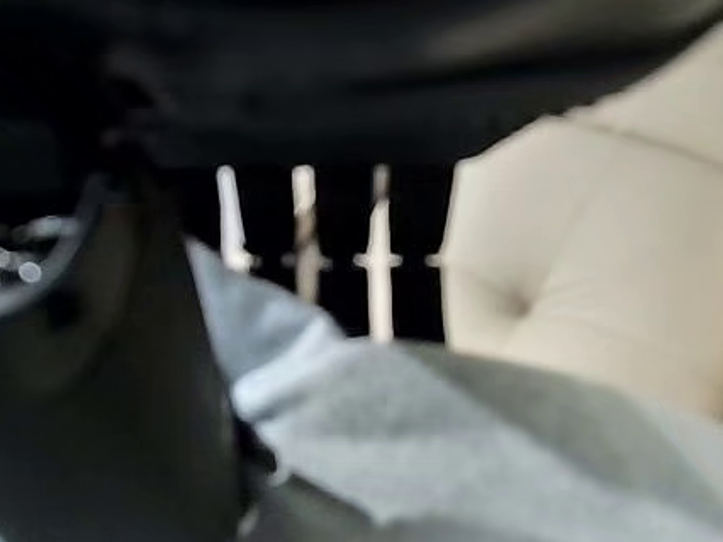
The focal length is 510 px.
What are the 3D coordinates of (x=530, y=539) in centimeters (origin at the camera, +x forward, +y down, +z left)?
(9.8, 5.0, -3.1)

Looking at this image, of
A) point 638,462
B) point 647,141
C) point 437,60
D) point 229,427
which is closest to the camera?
point 437,60

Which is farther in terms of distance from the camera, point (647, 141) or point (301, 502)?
point (647, 141)

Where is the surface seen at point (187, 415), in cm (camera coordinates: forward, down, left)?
(6.9, 2.0, 2.4)

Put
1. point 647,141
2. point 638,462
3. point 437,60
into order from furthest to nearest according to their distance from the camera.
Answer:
point 647,141 > point 638,462 > point 437,60

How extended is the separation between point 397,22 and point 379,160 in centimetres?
2.4

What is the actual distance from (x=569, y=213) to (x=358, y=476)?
410 millimetres

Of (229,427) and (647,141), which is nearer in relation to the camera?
(229,427)

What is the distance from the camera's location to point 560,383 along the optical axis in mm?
112

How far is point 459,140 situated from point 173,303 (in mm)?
42

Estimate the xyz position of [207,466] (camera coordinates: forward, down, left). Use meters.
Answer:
(0.075, 0.029, 0.023)

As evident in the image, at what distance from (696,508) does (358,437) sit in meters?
0.068

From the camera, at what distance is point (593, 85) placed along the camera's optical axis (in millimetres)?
60

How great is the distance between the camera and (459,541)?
0.317ft

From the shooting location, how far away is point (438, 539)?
9.6 cm

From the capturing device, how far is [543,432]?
0.350 ft

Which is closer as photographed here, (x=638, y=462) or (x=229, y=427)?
(x=229, y=427)

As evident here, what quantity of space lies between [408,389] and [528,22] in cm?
7.4

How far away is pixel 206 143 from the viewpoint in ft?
0.209

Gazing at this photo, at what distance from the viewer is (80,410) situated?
58 mm

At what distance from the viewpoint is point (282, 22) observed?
47mm

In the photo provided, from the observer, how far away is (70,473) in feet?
0.204

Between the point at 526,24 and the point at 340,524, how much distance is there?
86mm
